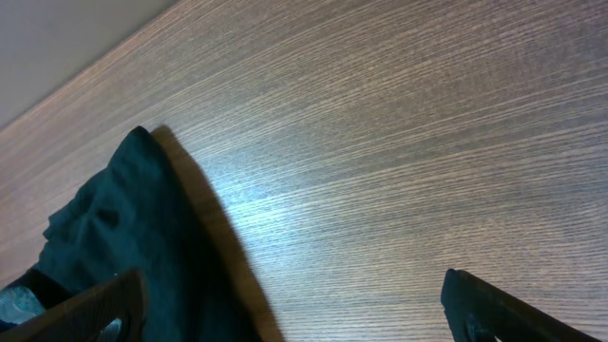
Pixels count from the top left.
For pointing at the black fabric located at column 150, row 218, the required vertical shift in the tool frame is down.
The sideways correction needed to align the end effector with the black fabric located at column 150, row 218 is 152 mm to the left.
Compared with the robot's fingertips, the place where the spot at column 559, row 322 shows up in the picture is lower.
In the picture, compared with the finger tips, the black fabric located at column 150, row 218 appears higher.
